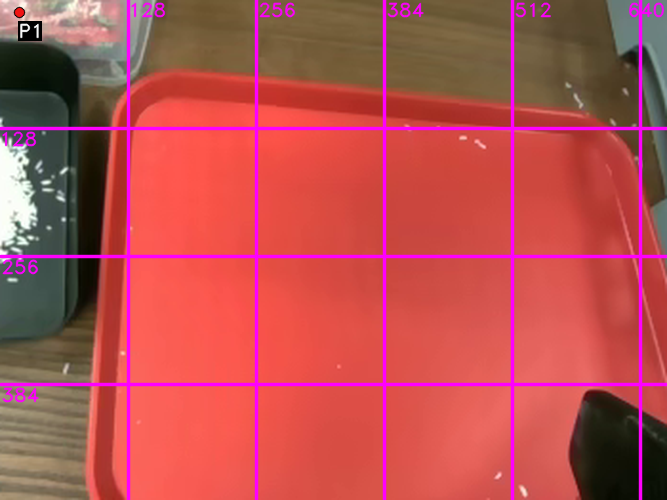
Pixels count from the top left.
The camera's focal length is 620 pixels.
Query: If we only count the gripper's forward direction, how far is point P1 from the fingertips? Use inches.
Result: 12.3 inches
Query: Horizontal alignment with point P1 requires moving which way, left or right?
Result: left
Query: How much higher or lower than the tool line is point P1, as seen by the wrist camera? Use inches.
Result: up 0.5 inches
